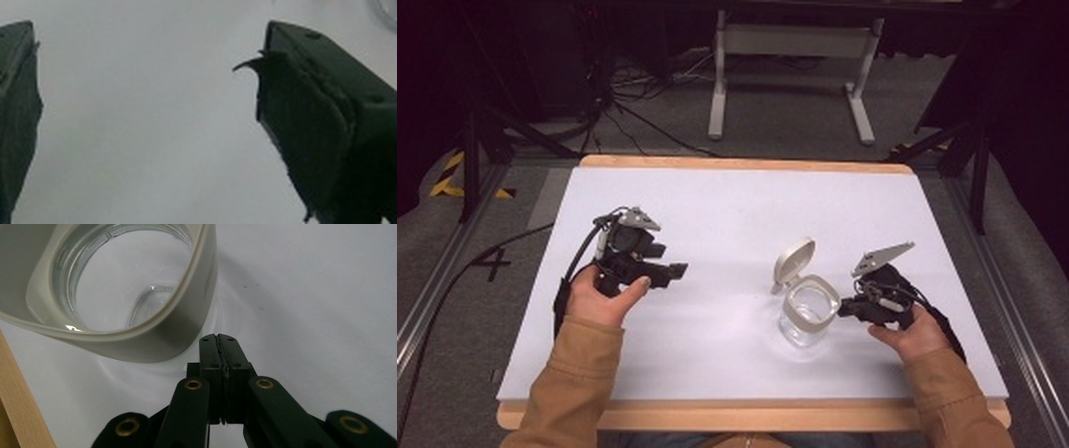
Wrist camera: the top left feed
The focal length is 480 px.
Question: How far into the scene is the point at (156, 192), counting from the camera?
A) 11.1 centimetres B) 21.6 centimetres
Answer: B

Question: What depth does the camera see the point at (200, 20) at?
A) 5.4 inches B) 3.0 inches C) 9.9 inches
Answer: C

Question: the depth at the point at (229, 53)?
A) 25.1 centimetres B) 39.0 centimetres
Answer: A

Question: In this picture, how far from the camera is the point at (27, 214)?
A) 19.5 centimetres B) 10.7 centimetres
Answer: A

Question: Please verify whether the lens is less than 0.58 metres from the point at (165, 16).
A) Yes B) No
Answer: A

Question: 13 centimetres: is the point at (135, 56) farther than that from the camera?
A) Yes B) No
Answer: A

